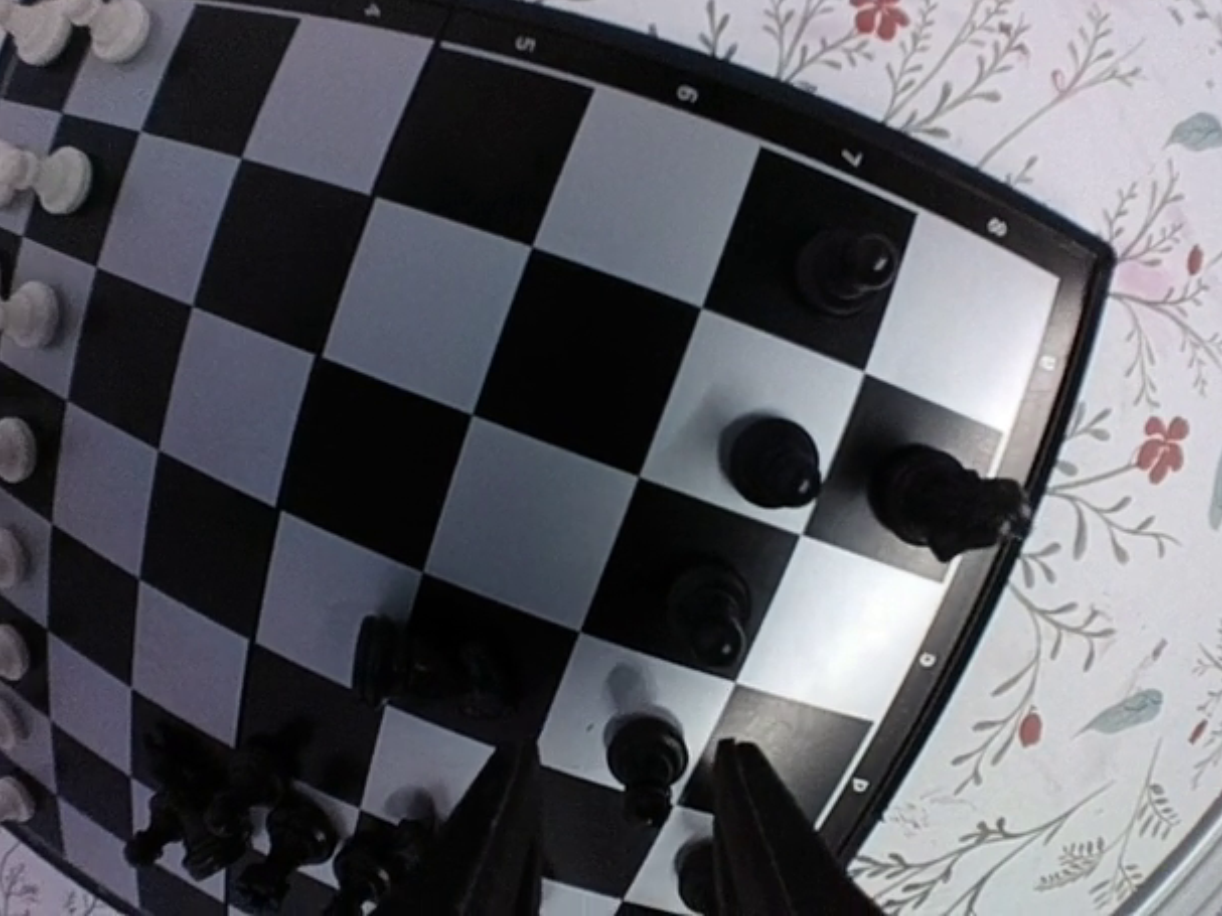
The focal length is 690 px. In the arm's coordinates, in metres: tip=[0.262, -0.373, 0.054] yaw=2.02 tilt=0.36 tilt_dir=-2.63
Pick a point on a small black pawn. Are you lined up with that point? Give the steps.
Small black pawn: pixel (647, 755)
Spot straight below the gripper: (633, 680)
Offset right in the image ≈ 0.002 m
Offset up in the image ≈ -0.013 m
Image right, in the arm's axes = (cos(yaw), sin(yaw)) = (cos(2.02), sin(2.02)) = (-0.434, 0.901)
Image up, in the arm's axes = (-sin(yaw), cos(yaw)) = (-0.901, -0.434)
Move = offset right * image right + offset up * image up = 0.002 * (-0.434, 0.901) + (-0.013) * (-0.901, -0.434) = (0.011, 0.007) m
Target = tip + move = (0.262, -0.373) + (0.011, 0.007) = (0.273, -0.366) m
Length of the move = sqrt(0.011^2 + 0.007^2) = 0.013 m
Lined up (within 0.02 m)? 0.013 < 0.02, so yes
